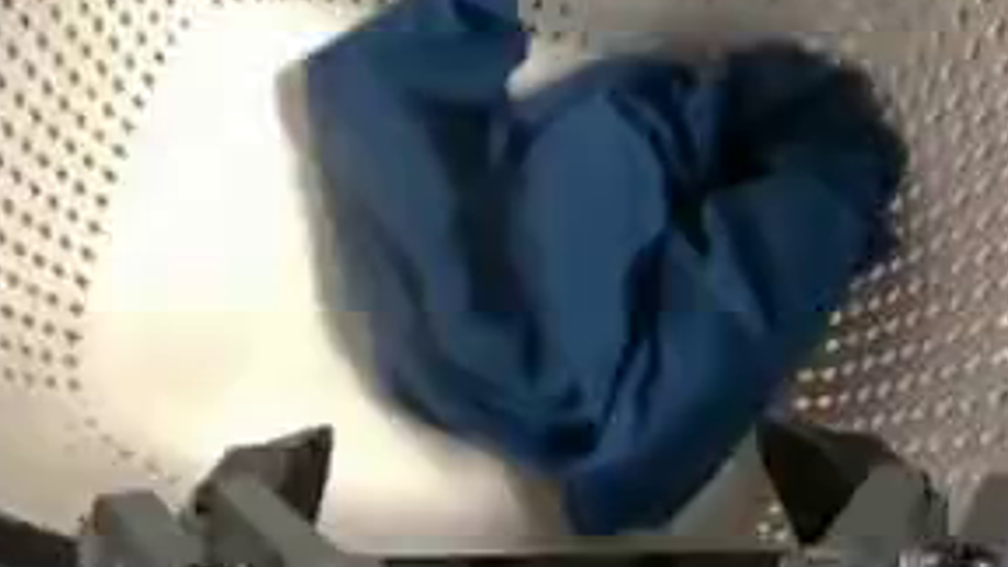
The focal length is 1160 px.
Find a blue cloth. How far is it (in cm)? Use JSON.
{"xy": [610, 236], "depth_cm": 46.9}
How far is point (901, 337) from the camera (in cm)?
44.0
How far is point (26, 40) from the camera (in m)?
0.46
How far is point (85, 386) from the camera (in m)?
0.52
